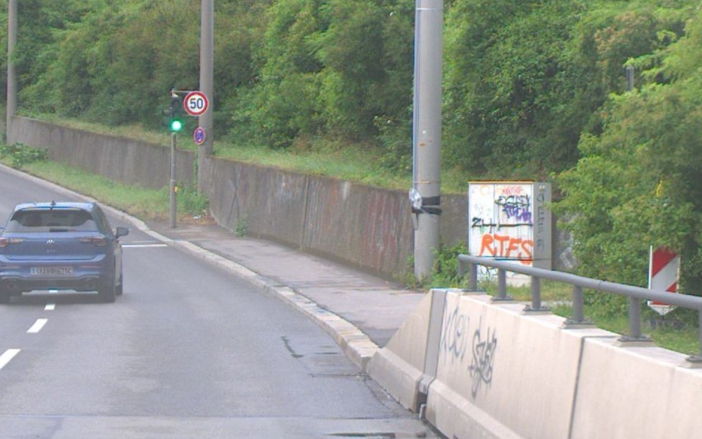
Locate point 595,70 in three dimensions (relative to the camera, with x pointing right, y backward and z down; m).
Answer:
(3.67, -38.97, -2.23)

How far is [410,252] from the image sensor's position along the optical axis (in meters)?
40.9

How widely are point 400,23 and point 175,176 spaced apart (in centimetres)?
2445

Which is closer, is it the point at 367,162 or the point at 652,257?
the point at 652,257

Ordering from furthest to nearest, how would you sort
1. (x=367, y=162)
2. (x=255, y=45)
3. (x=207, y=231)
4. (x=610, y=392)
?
(x=255, y=45)
(x=207, y=231)
(x=367, y=162)
(x=610, y=392)

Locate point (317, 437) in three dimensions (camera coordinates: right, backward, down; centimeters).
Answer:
(-22, -1670, 140)

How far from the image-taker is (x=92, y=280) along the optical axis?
35.6 meters

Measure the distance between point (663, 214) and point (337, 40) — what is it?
28.2m

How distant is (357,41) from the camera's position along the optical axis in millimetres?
50143

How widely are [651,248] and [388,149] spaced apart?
94.6ft

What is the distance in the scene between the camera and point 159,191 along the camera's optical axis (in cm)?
6766

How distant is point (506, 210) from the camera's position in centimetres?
3729

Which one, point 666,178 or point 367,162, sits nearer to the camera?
point 666,178

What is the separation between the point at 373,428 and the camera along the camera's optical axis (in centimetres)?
1700

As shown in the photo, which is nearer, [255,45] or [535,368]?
[535,368]

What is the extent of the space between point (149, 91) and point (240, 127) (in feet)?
21.9

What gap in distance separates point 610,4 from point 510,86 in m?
2.13

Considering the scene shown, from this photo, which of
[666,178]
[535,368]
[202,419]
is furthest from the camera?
[666,178]

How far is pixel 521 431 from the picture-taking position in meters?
14.1

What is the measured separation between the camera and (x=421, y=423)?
17.6m

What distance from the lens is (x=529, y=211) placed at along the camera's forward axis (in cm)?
3707

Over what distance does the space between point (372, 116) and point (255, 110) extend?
14447 mm

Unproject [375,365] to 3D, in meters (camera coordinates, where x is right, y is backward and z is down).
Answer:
(0.22, -23.41, 1.32)
